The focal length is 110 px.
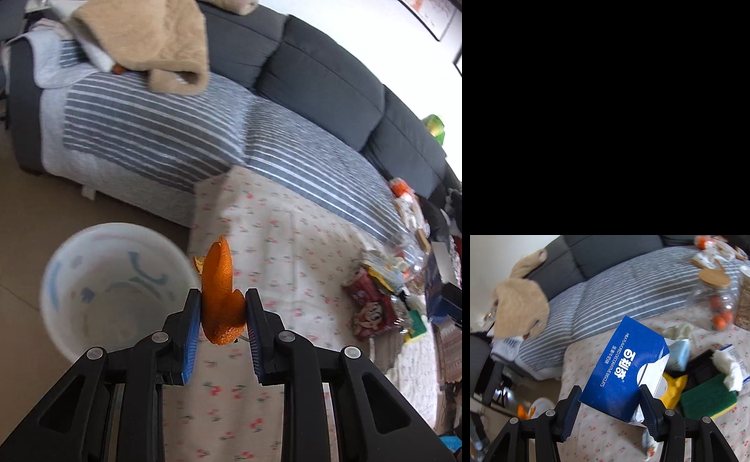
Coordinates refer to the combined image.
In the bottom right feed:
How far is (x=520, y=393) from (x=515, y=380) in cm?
32.2

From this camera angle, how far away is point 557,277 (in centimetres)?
71.8

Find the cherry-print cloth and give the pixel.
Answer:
(728,431)

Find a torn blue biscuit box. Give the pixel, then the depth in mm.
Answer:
(620, 373), 115 mm

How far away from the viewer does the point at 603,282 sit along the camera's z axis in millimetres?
564

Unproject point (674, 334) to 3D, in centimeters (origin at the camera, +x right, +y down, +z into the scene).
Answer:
(12.9, -3.4, 23.1)

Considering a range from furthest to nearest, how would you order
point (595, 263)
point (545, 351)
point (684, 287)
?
point (595, 263), point (545, 351), point (684, 287)

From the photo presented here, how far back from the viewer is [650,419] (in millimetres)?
77

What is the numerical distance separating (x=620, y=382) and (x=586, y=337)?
0.368 m

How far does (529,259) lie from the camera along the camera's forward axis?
563 millimetres

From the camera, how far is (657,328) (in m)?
0.325

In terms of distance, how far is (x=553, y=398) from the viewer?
0.807 meters

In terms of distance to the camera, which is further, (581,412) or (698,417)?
(581,412)

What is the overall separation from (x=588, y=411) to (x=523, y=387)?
3.933 feet

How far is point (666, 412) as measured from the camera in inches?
2.86

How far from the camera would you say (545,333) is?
0.544m

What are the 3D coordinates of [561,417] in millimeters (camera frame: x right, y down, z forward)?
(-32, 43, 71)

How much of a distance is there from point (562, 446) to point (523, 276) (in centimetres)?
107.3

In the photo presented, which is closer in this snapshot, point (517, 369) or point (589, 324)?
point (589, 324)
